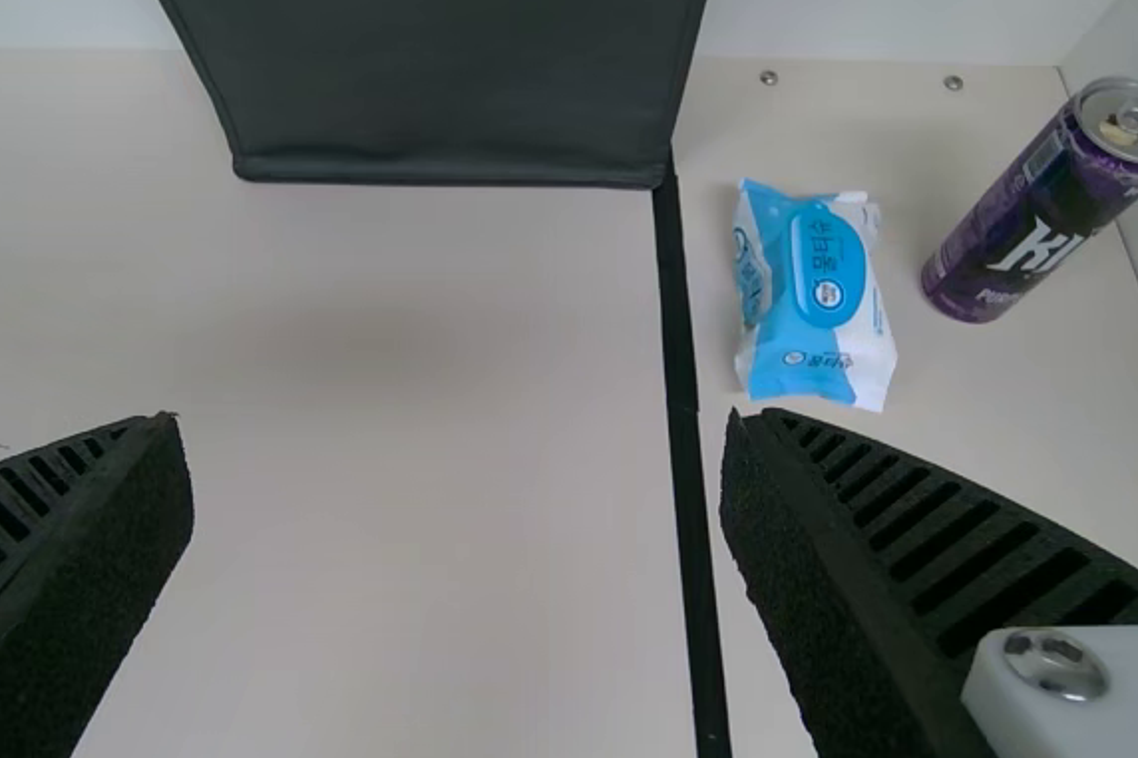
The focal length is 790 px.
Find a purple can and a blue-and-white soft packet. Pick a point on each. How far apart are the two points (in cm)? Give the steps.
Purple can: at (1027, 227), depth: about 41.5 cm
Blue-and-white soft packet: at (812, 295), depth: about 43.8 cm
Difference across the image: about 11.3 cm
Depth difference = 43.8 - 41.5 = 2.3 cm
Distance = sqrt(difference across the image^2 + depth difference^2) = sqrt(11.3^2 + 2.3^2) = 11.5 cm
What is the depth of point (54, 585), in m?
0.079
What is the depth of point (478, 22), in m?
0.419
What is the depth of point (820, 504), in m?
0.090
